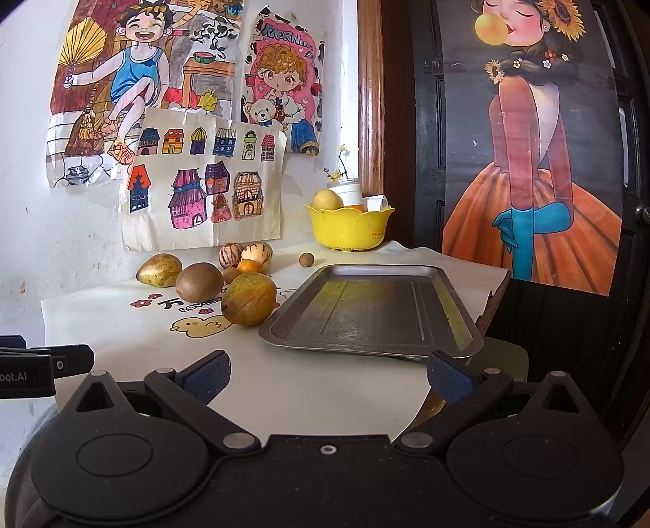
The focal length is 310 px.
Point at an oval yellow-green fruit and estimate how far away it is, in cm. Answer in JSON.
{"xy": [249, 299], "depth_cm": 29.3}
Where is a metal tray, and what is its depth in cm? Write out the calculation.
Location: (350, 308)
Endpoints: (279, 308), (468, 313)
Size in the image = sqrt((468 - 279)^2 + (313 - 308)^2) = 189 px
Real size: about 20.6 cm
Distance from the camera = focal length * real size / size in the image = 310 * 20.6 / 189 = 33.8 cm
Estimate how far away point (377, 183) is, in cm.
76.6
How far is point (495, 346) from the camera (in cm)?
76.0
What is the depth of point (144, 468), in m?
0.04
